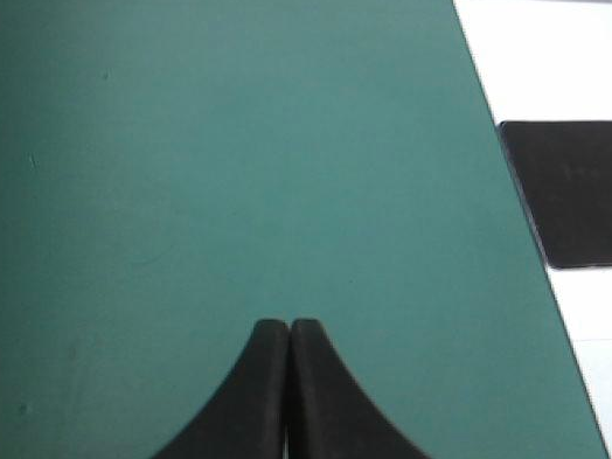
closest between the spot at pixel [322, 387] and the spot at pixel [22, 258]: the spot at pixel [322, 387]
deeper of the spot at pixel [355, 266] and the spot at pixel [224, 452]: the spot at pixel [355, 266]
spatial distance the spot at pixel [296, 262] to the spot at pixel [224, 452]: 0.32 metres
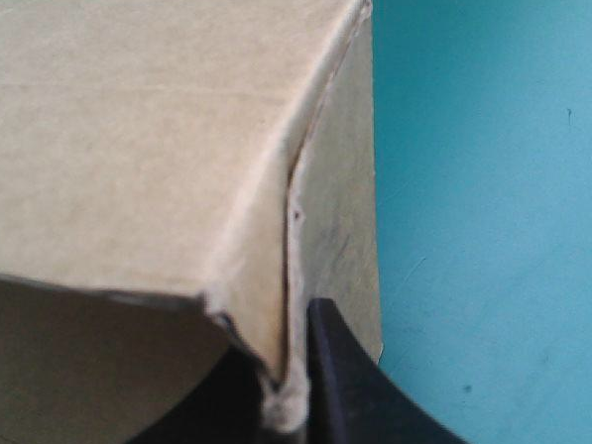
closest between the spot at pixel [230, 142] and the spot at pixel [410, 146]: the spot at pixel [230, 142]
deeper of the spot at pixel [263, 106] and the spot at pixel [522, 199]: the spot at pixel [522, 199]
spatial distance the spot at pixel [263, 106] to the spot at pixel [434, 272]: 0.18 metres
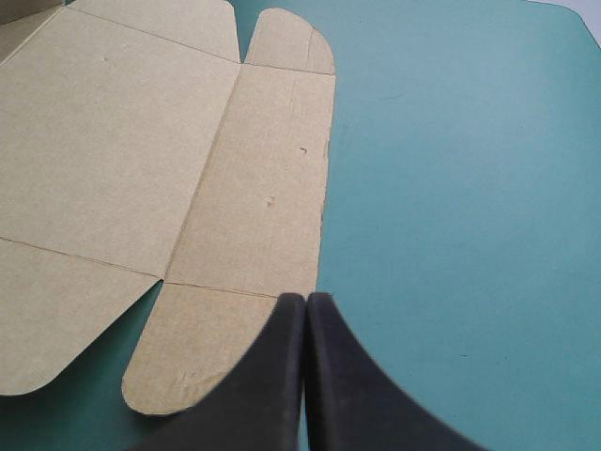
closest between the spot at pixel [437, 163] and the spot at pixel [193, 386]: the spot at pixel [193, 386]
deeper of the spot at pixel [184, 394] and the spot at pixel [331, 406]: the spot at pixel [184, 394]
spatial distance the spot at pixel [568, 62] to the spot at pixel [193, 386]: 0.55 metres
